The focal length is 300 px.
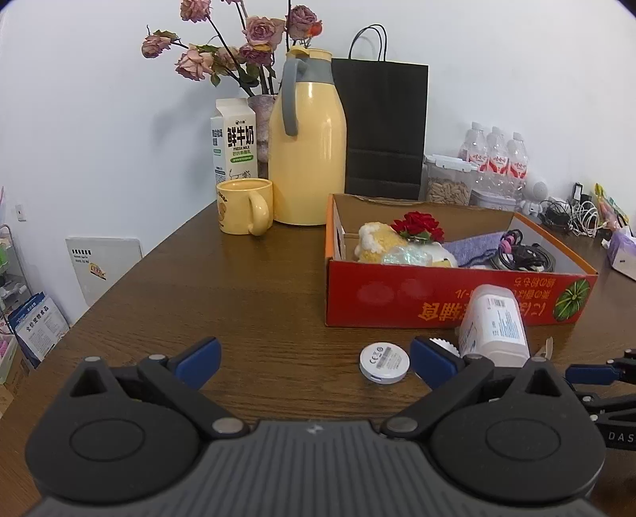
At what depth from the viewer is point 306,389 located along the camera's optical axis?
8.41 inches

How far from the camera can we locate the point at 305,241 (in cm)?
46.2

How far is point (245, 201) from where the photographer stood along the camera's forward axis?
0.451m

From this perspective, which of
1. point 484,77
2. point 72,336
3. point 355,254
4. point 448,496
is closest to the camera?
point 448,496

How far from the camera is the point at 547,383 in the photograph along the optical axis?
0.222ft

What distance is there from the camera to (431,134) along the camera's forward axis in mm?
655

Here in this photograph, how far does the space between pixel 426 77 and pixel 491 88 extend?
0.255 metres

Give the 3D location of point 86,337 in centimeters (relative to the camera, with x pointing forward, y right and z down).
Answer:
(24.1, -24.6, 7.6)

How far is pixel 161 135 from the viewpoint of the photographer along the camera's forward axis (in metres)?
0.711

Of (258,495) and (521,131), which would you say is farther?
(521,131)

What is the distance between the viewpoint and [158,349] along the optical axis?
0.242 m

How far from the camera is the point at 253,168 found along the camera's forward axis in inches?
23.01

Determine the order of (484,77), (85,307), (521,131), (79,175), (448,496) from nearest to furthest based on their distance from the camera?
1. (448,496)
2. (484,77)
3. (521,131)
4. (79,175)
5. (85,307)

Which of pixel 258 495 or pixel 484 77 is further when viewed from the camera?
pixel 484 77

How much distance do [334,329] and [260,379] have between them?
89 mm

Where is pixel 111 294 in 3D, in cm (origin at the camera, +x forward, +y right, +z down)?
(31.6, -26.3, 3.6)

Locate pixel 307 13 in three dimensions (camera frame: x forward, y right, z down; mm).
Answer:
(408, -17, -475)

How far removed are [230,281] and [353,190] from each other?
1.248ft

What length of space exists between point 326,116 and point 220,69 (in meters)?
0.261

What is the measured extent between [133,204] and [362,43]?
816 millimetres

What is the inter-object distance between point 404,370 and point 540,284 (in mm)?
173

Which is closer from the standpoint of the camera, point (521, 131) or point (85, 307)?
point (521, 131)

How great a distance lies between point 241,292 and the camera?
0.331m
